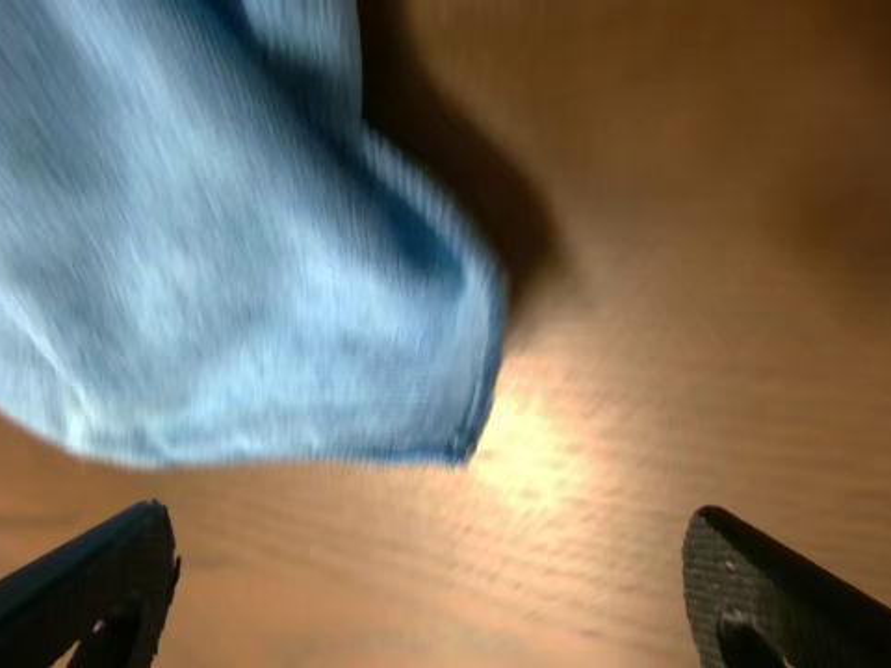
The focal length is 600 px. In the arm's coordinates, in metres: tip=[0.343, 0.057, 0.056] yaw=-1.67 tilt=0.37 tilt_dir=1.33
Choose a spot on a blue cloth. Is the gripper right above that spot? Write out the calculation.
Blue cloth: pixel (158, 249)
Going straight down, the gripper lands at: (520, 375)
Error right in the picture ≈ -0.095 m
Error up in the picture ≈ 0.029 m
Picture right, in the arm's axes = (cos(yaw), sin(yaw)) = (cos(-1.67), sin(-1.67)) = (-0.099, -0.995)
Picture up, in the arm's axes = (-sin(yaw), cos(yaw)) = (0.995, -0.099)
Move = error right × picture right + error up × picture up = -0.095 × (-0.099, -0.995) + 0.029 × (0.995, -0.099) = (0.038, 0.092) m
New position = tip + move = (0.343, 0.057) + (0.038, 0.092) = (0.381, 0.149) m
Distance to move = √(0.038² + 0.092²) = 0.100 m
Lined up (within 0.02 m)? 0.100 ≥ 0.02, so no
